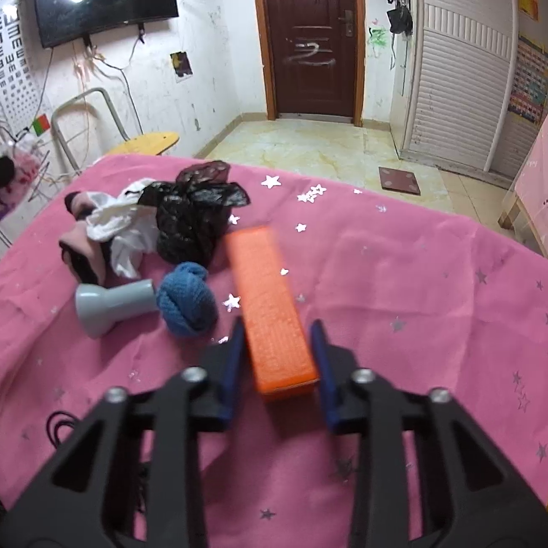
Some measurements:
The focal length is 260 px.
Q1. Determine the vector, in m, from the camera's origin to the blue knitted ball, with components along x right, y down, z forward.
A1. -0.043, 0.016, 0.116

